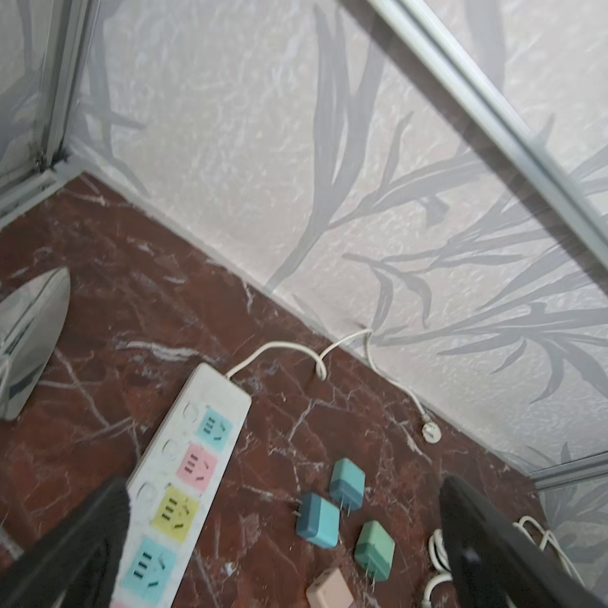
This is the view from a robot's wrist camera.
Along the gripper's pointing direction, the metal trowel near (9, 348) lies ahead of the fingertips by 20 cm.
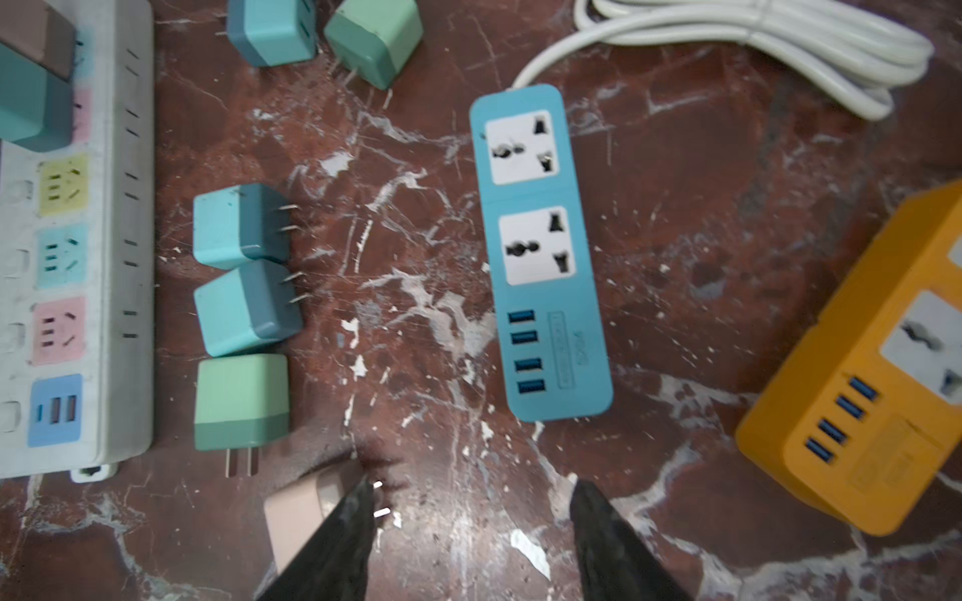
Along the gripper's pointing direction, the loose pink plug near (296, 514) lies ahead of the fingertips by 5 cm.
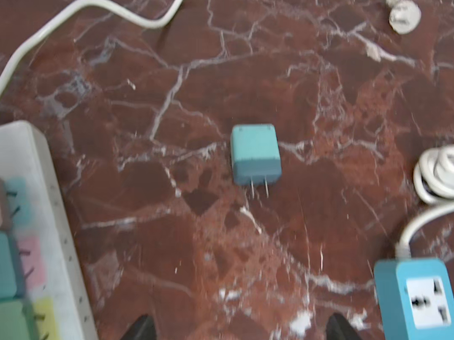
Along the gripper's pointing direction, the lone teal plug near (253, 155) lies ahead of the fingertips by 17 cm.
